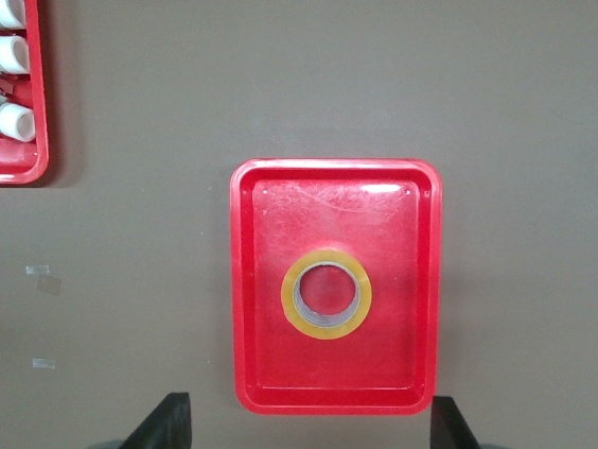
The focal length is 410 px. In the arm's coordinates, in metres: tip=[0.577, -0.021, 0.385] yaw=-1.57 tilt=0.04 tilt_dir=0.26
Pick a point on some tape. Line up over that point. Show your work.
Tape: pixel (319, 326)
Spot straight below the gripper: (334, 278)
Gap right in the image ≈ -0.017 m
Gap up in the image ≈ -0.053 m
Image right, in the arm's axes = (cos(yaw), sin(yaw)) = (cos(-1.57), sin(-1.57)) = (0.001, -1.000)
Image up, in the arm's axes = (-sin(yaw), cos(yaw)) = (1.000, 0.001)
Move = gap right * image right + gap up * image up = -0.017 * (0.001, -1.000) + (-0.053) * (1.000, 0.001) = (-0.053, 0.017) m
Target = tip + move = (0.577, -0.021) + (-0.053, 0.017) = (0.524, -0.004) m
Length of the move = sqrt((-0.053)^2 + 0.017^2) = 0.056 m
Lined up to begin with (within 0.02 m)? 0.056 >= 0.02, so no
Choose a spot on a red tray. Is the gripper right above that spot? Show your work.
Red tray: pixel (352, 222)
Spot straight below the gripper: (334, 278)
Gap right in the image ≈ 0.025 m
Gap up in the image ≈ 0.074 m
Image right, in the arm's axes = (cos(yaw), sin(yaw)) = (cos(-1.57), sin(-1.57)) = (0.001, -1.000)
Image up, in the arm's axes = (-sin(yaw), cos(yaw)) = (1.000, 0.001)
Move = gap right * image right + gap up * image up = 0.025 * (0.001, -1.000) + 0.074 * (1.000, 0.001) = (0.074, -0.025) m
Target = tip + move = (0.577, -0.021) + (0.074, -0.025) = (0.651, -0.046) m
Length of the move = sqrt(0.074^2 + (-0.025)^2) = 0.078 m
Lined up (within 0.02 m)? 0.078 >= 0.02, so no
